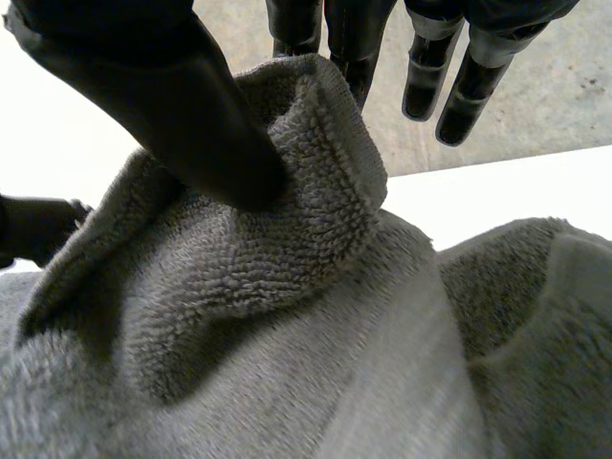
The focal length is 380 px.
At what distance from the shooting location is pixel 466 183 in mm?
462

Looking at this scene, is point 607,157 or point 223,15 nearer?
point 607,157

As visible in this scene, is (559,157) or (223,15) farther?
(223,15)

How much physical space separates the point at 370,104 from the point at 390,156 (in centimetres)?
8.8

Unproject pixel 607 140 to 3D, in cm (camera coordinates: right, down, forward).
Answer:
(36.7, -10.4, 44.9)

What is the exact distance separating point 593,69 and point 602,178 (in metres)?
0.159

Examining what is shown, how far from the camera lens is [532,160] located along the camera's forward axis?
0.474 metres

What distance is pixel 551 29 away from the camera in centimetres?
44.2

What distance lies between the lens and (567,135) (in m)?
0.470

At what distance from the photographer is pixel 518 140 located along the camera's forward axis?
1.645 ft

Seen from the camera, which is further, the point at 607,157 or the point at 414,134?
the point at 414,134

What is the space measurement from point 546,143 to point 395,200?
214 mm

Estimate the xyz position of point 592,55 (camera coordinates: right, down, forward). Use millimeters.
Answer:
(334, -196, 430)

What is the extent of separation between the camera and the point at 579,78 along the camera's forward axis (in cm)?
44.3

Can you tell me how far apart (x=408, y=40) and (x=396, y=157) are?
0.170 m

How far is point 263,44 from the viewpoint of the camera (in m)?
0.669

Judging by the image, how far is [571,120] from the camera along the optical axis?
0.462 meters

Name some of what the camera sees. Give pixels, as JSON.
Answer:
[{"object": "towel", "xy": [306, 191]}]
